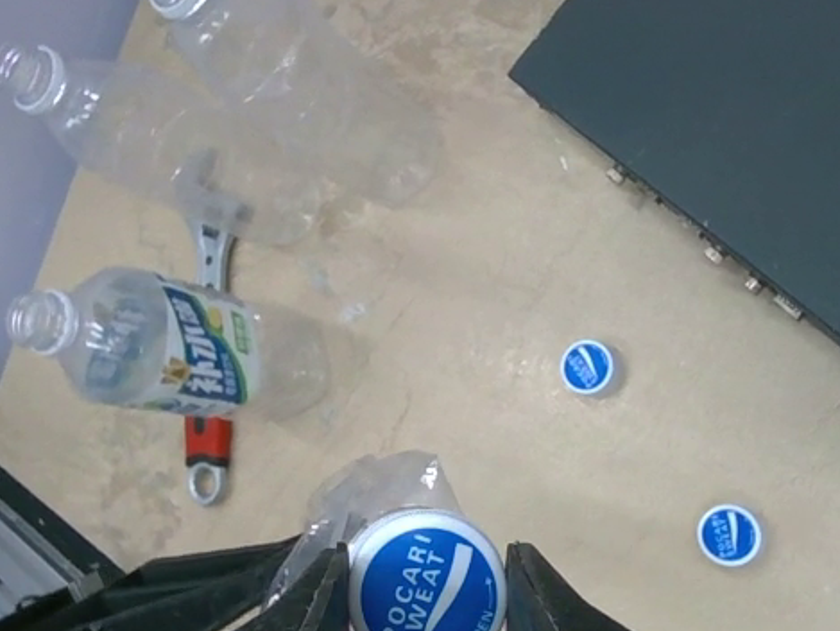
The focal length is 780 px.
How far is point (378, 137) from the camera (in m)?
0.439
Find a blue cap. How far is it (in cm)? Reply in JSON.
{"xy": [729, 533], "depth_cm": 36.9}
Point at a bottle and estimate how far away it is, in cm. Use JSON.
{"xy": [260, 43], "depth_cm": 35.5}
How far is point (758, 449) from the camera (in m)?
0.381
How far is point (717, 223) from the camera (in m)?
0.360
